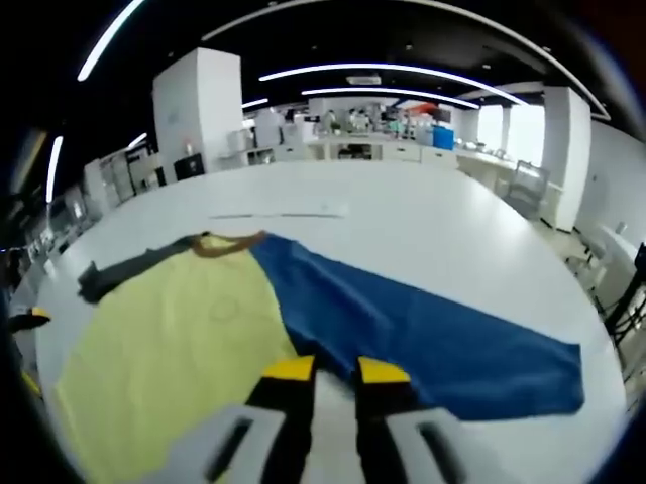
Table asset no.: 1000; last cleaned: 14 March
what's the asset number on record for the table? It's 1000
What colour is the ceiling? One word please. Black
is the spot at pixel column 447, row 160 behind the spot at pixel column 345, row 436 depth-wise yes
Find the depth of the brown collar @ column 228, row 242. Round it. 0.30 m
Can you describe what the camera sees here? A long-sleeved shirt is spread out on a white table, with the gripper's two yellow-tipped fingers at the bottom of the view. Behind it is a large, open room with cluttered white counters, white pillars and strip lights on a dark ceiling.
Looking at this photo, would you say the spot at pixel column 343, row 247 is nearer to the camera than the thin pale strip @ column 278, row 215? yes
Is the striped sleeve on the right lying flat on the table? The sleeve on the right is plain, not striped, and it's lying mostly flat with a few wrinkles.
